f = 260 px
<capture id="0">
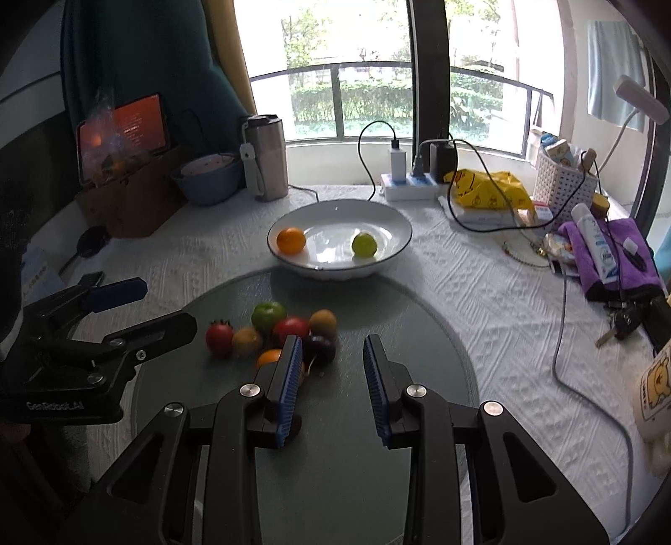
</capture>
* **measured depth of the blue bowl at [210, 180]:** 43 cm
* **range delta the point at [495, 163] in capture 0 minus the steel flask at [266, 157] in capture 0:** 113 cm
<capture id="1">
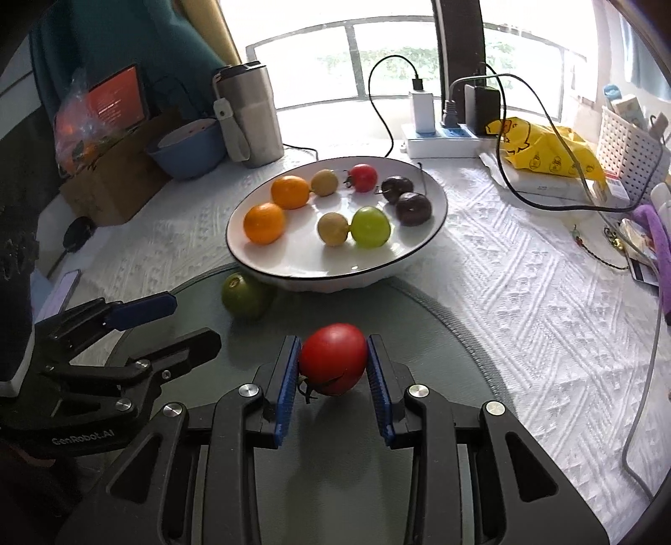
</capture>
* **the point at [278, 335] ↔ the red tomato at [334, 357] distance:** 7 cm
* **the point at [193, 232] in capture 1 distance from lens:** 27 cm
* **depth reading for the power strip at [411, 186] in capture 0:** 41 cm
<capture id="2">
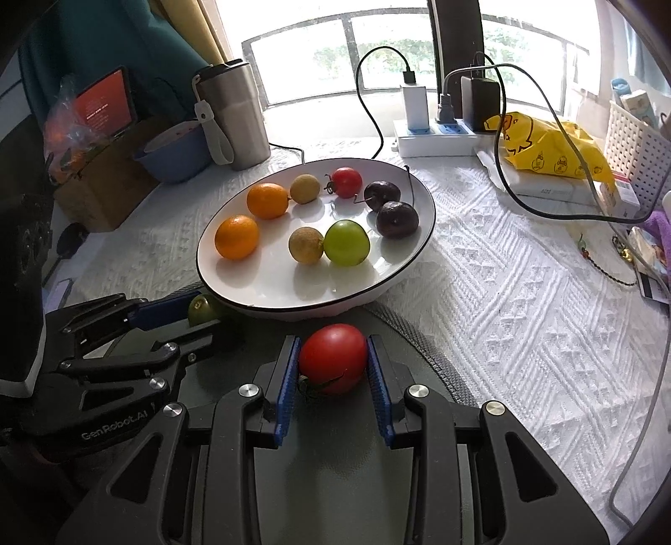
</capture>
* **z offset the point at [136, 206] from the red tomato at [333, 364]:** 26 cm
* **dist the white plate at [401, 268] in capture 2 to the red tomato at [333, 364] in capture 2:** 6 cm
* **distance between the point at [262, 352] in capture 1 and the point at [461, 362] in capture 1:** 12 cm
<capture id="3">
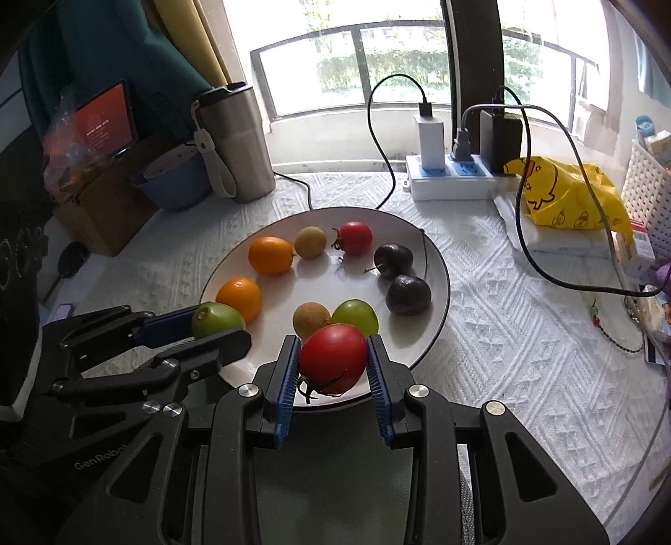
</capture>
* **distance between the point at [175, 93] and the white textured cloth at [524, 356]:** 49 cm
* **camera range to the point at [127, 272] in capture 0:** 34 cm
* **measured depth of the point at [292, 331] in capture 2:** 15 cm
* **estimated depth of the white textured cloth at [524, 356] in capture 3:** 13 cm
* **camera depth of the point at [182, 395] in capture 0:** 19 cm
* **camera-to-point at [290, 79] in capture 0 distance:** 152 cm
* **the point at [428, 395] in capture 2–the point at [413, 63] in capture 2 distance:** 143 cm
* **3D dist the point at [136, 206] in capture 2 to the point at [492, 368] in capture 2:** 55 cm
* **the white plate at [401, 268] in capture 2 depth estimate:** 13 cm
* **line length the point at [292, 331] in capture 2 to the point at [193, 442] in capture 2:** 10 cm
